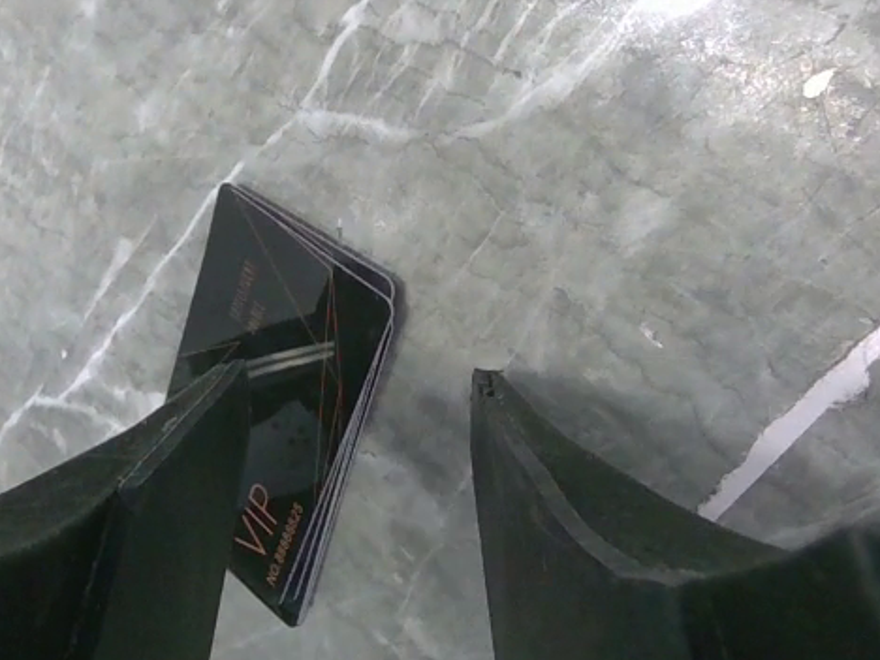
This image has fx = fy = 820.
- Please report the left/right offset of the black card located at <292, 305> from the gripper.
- Estimate: 0.6 inches to the left.
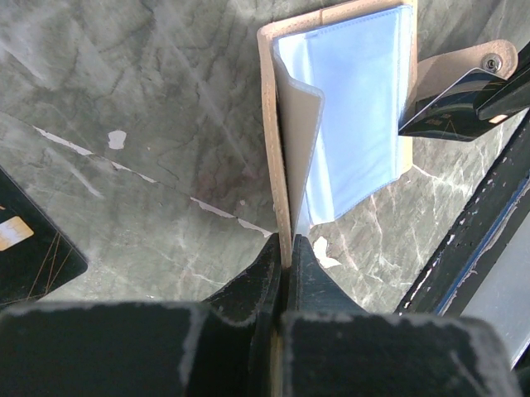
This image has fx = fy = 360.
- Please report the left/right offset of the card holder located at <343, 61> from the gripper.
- Estimate: 0.8 inches to the right.
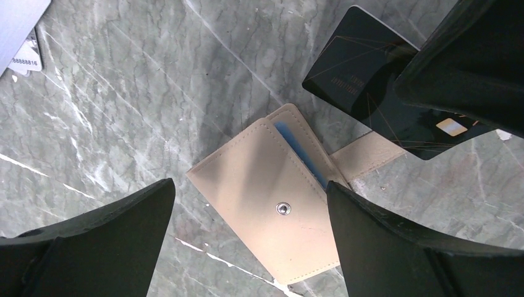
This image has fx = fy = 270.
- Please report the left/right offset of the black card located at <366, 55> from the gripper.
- Estimate: 2.2 inches to the right.
